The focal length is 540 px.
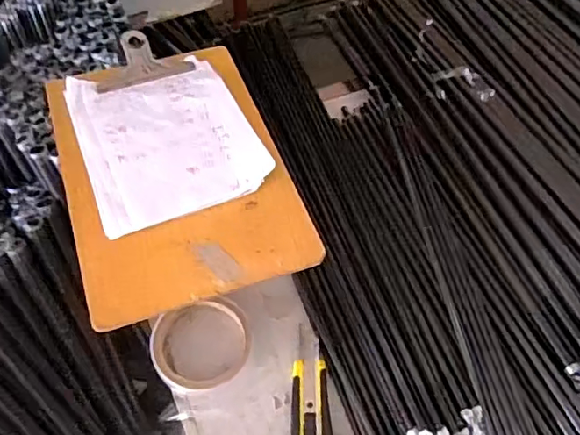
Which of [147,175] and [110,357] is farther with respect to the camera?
[110,357]

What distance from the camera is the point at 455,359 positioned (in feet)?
1.60

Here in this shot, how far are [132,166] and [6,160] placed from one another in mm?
292

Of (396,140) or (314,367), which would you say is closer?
(314,367)

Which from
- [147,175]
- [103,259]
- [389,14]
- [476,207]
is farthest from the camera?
[389,14]

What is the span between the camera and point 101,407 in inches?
31.67

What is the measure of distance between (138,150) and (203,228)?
104mm

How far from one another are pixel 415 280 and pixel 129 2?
0.60m

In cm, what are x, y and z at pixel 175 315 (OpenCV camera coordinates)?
(-11.0, 9.5, 52.4)

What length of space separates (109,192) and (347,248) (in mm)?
237

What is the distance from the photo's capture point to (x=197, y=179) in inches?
19.13

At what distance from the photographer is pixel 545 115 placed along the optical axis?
649 millimetres

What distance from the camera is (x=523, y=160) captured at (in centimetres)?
59.1

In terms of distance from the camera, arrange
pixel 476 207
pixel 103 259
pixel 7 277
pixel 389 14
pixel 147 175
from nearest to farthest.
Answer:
1. pixel 103 259
2. pixel 147 175
3. pixel 476 207
4. pixel 7 277
5. pixel 389 14

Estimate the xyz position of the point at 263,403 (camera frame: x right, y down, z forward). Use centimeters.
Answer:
(-2.4, 17.0, 49.3)

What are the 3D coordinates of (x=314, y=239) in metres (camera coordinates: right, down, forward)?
(0.021, 0.019, 0.462)

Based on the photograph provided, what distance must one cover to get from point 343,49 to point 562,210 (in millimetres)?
350

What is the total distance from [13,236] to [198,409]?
331mm

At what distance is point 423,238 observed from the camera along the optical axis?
0.56m

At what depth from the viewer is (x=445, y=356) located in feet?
1.61

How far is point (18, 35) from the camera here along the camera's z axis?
709 mm

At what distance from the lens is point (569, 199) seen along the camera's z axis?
559mm

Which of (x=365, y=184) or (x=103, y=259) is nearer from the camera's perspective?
(x=103, y=259)
